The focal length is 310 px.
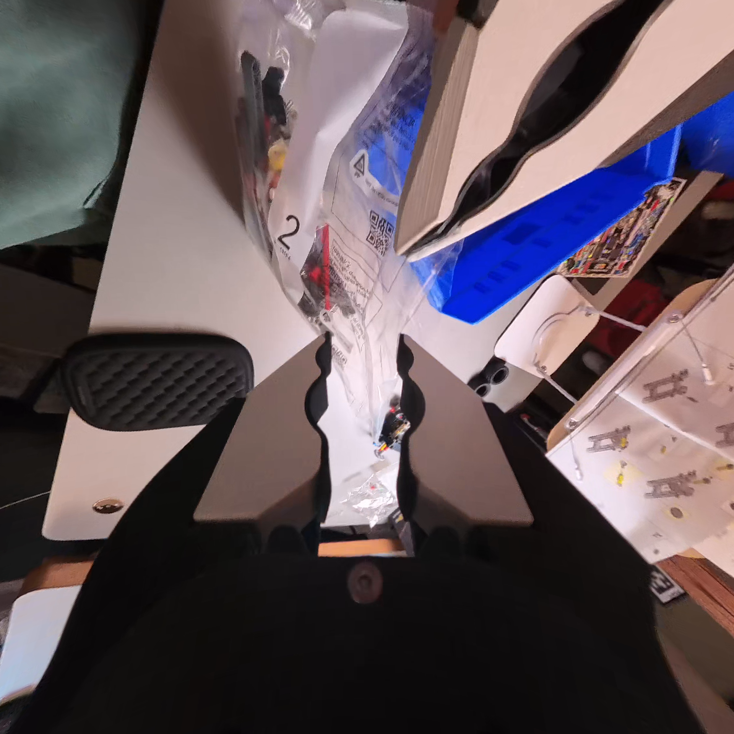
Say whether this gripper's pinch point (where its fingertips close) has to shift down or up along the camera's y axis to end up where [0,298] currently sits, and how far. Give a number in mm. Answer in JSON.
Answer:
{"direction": "up", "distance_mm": 57}

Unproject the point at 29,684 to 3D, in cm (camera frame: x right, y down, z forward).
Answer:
(-55.2, 52.0, 50.4)

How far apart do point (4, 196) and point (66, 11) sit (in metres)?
0.120

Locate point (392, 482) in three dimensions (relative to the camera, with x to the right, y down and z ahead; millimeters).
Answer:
(52, 241, 643)

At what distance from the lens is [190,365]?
0.350m

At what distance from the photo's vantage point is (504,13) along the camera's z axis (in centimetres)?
6.6

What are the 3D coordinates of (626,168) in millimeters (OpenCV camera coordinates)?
(319, -244, 379)

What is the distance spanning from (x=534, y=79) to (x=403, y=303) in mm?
77

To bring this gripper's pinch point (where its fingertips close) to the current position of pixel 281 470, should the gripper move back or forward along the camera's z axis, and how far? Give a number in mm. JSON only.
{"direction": "back", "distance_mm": 80}

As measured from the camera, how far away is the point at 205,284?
1.079 ft

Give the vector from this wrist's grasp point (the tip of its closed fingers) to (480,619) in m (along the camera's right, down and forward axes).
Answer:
(0.017, 0.052, -0.107)

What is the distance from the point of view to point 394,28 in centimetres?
12.7

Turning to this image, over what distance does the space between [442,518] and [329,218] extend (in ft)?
0.440

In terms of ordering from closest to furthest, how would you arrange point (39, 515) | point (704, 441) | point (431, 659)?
point (431, 659) → point (704, 441) → point (39, 515)

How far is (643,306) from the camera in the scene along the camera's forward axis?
146.2 cm

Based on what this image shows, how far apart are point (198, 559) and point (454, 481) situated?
0.174 ft

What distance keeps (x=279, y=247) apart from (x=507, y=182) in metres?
0.118

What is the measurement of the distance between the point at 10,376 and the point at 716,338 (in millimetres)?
1632

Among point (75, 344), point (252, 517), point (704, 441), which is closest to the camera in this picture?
point (252, 517)

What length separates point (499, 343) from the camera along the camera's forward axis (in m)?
0.554

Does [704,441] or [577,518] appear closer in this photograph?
[577,518]

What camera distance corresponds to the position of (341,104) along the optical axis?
0.129 meters

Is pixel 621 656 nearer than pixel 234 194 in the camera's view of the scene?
Yes

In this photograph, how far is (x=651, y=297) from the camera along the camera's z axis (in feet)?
4.766

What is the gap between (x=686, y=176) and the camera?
0.501 m

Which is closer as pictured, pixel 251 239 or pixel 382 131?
pixel 382 131

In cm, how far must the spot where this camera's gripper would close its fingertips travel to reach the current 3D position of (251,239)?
20.3
